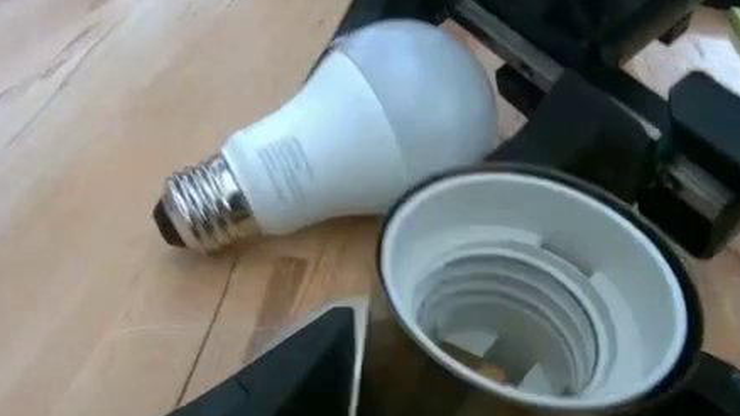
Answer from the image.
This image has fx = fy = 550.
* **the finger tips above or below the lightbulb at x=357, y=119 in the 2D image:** below
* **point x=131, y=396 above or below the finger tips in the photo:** below
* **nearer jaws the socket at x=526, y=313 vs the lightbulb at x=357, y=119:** the socket
